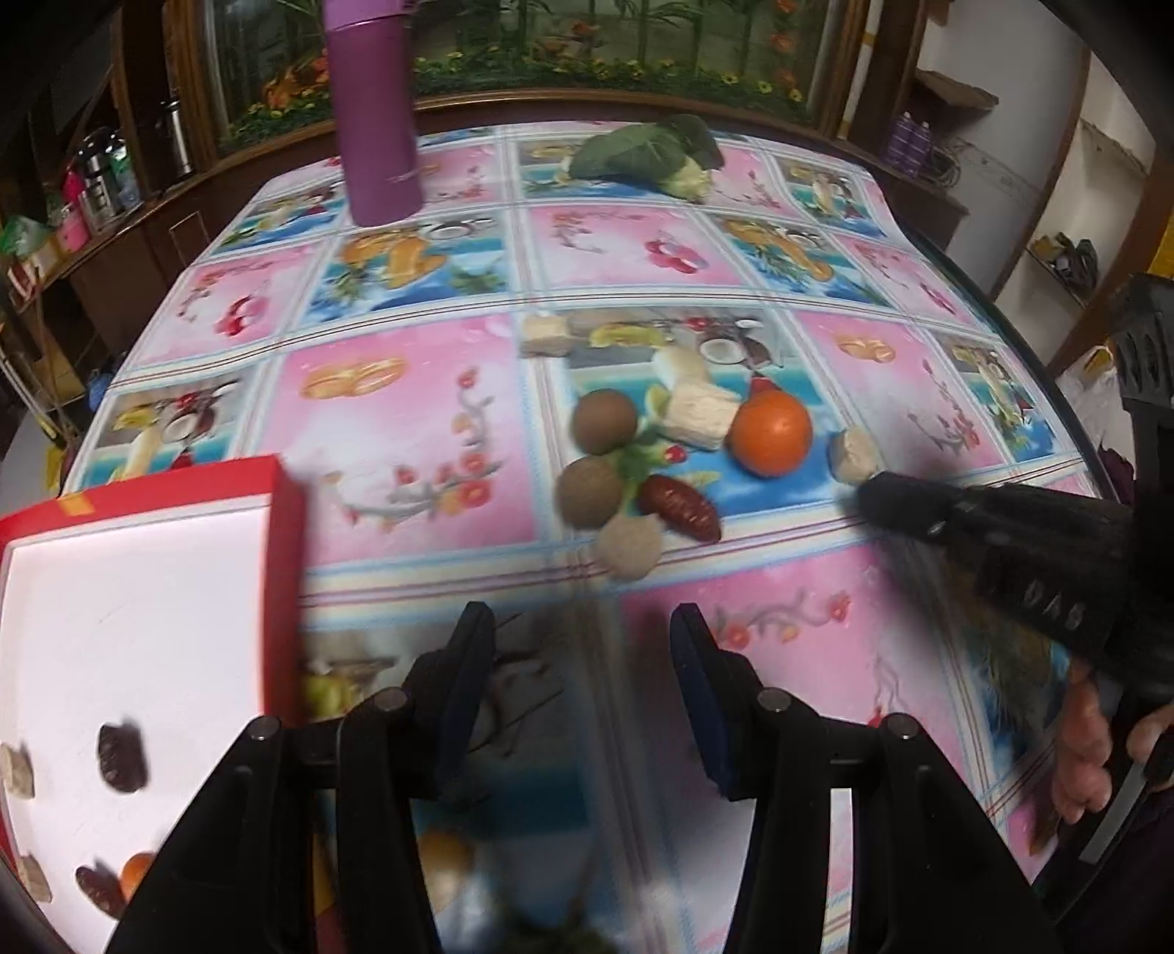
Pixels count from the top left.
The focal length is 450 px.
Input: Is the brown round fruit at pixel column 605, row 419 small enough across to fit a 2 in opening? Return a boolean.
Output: True
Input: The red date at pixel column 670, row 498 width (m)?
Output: 0.016 m
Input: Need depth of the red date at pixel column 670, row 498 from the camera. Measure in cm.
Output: 14.8 cm
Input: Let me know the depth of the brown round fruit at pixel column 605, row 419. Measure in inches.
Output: 6.4 in
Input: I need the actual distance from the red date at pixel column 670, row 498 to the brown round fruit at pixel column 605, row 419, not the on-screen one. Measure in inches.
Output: 1.5 in
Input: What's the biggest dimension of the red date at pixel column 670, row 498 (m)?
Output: 0.031 m
